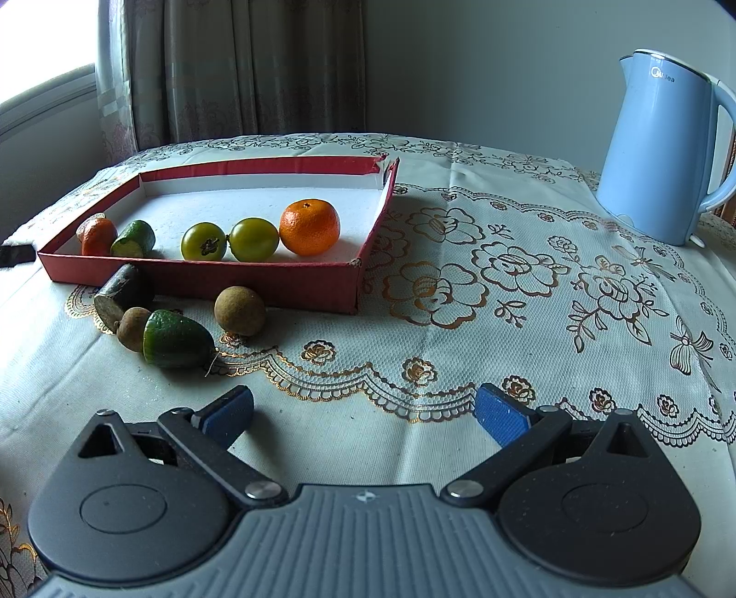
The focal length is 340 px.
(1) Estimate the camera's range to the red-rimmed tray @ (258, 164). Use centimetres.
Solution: 33.3
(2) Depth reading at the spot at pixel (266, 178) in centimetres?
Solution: 33.8
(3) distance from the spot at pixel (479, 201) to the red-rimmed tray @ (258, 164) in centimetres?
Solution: 23.4
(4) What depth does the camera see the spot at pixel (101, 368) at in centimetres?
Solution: 16.3
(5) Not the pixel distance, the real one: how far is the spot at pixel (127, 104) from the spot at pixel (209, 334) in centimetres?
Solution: 79.0
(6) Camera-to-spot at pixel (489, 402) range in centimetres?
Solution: 12.1
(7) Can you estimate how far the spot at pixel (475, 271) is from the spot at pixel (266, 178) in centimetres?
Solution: 23.8
